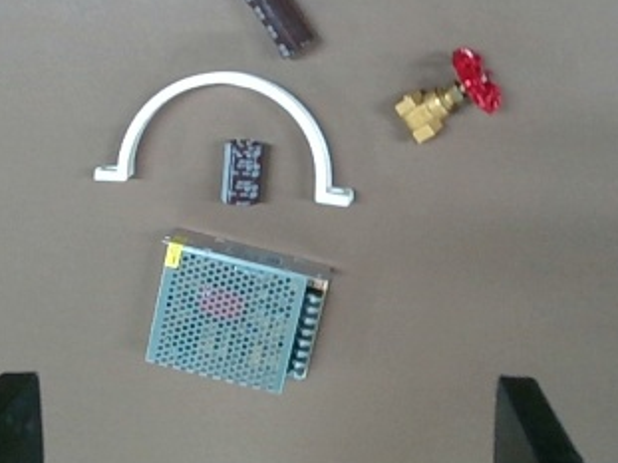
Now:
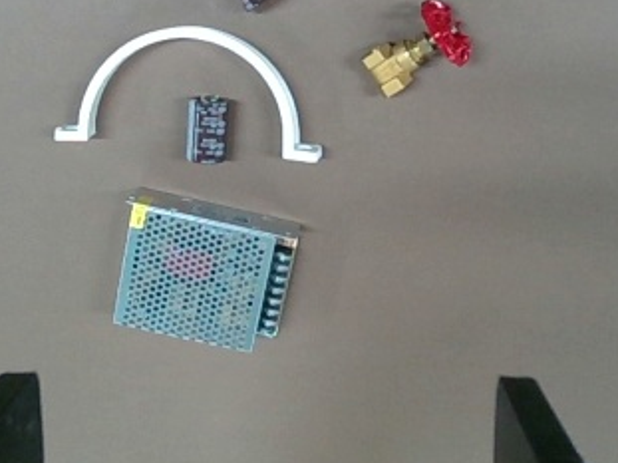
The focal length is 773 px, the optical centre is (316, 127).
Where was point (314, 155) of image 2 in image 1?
[346, 199]
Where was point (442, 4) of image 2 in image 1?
[472, 54]
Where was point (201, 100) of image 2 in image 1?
[237, 143]
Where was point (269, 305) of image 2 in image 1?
[299, 346]
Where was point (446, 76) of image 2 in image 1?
[475, 123]
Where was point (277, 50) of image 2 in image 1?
[311, 96]
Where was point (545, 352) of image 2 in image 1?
[573, 400]
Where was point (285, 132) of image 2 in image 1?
[317, 175]
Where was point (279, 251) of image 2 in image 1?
[309, 293]
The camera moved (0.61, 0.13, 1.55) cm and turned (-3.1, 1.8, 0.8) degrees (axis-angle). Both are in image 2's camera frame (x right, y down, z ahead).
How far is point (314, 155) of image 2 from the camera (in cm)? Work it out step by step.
In image 1: (346, 199)
Lens distortion: small
Corrected for the turn = (346, 199) rotated by (3.1, -1.8, -0.8) degrees = (322, 157)
Parallax in x = 322 - 314 = 8 px, too small to triangulate
Depth ≈ 56.9 cm
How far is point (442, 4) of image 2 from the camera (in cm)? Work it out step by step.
In image 1: (472, 54)
Lens distortion: small
Corrected for the turn = (472, 54) rotated by (3.1, -1.8, -0.8) degrees = (446, 10)
Parallax in y = 10 - 4 = 6 px, too small to triangulate
Depth ≈ 54.1 cm
